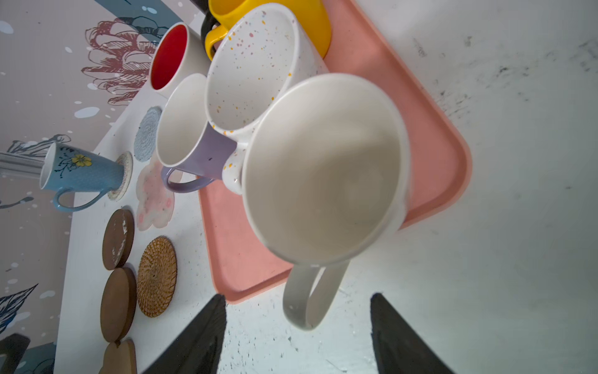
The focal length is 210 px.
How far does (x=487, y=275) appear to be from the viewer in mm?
133

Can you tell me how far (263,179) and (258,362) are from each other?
190mm

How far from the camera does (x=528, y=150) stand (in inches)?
5.24

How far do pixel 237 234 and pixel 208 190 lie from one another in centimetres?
8.3

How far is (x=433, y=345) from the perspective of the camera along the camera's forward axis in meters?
0.14

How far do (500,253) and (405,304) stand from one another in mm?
68

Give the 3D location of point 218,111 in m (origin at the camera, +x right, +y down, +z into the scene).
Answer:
(-0.064, -0.055, 0.170)

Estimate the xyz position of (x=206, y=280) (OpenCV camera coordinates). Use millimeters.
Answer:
(-117, 115, 268)

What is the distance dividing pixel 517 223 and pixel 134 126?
648 millimetres

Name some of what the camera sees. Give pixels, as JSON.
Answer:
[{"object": "plain white mug", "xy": [323, 168]}]

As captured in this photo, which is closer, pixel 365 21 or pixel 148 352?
pixel 365 21

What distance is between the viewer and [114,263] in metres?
0.39

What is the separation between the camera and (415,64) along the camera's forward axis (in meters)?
0.18

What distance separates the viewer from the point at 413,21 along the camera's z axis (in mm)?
186

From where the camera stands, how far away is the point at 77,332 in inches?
17.71

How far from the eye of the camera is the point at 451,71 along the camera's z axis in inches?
6.44

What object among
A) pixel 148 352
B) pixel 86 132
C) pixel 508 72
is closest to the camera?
pixel 508 72

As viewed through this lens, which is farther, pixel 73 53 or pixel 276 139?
pixel 73 53
